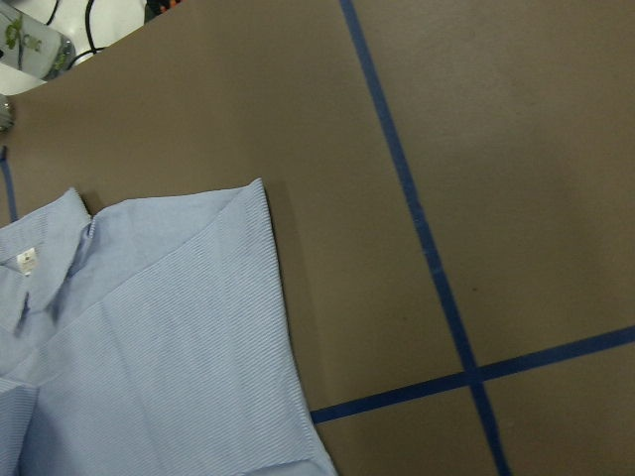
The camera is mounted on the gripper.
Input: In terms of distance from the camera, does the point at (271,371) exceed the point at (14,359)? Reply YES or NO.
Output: NO
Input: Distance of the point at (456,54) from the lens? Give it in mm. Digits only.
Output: 351
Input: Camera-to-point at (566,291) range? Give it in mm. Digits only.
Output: 309
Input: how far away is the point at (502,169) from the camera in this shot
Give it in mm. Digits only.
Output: 331
